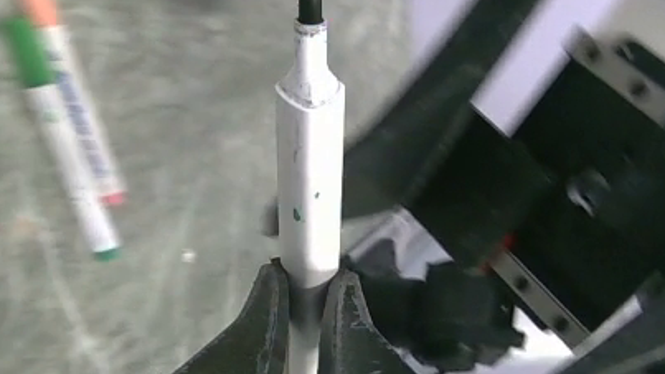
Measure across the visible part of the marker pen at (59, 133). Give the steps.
True size: about 12.6 cm
Edge pixels: (12, 18), (110, 259)
Size in the image = sqrt((110 - 12)^2 + (259 - 18)^2) = 260 px
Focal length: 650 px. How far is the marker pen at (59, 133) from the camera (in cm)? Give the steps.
Depth = focal length * true size / size in the image = 650 * 12.6 / 260 = 31.5 cm
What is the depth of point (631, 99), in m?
0.209
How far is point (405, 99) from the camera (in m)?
0.215
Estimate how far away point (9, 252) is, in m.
0.287
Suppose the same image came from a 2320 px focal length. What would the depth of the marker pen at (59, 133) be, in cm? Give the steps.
Depth = focal length * true size / size in the image = 2320 * 12.6 / 260 = 112.4 cm
